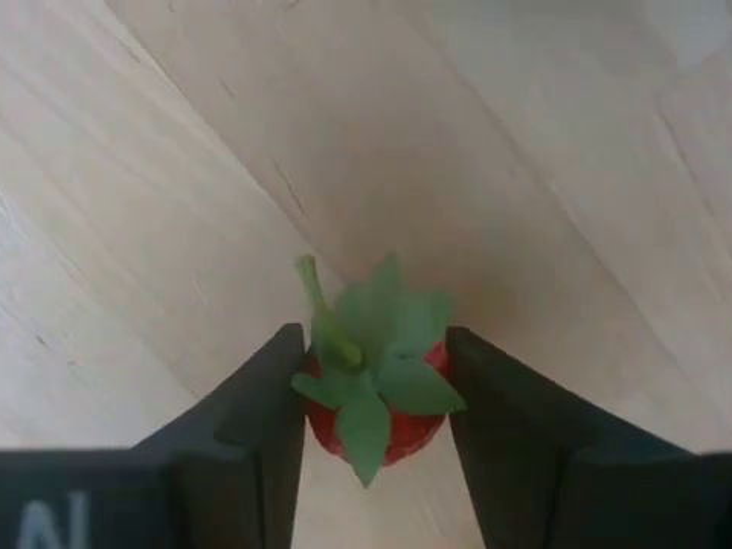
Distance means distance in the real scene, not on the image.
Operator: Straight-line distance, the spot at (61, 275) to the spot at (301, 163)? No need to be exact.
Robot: ~65 mm
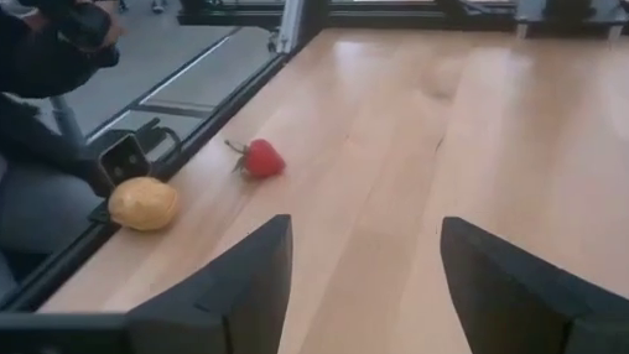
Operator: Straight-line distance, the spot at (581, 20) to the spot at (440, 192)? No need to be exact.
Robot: ~374 mm
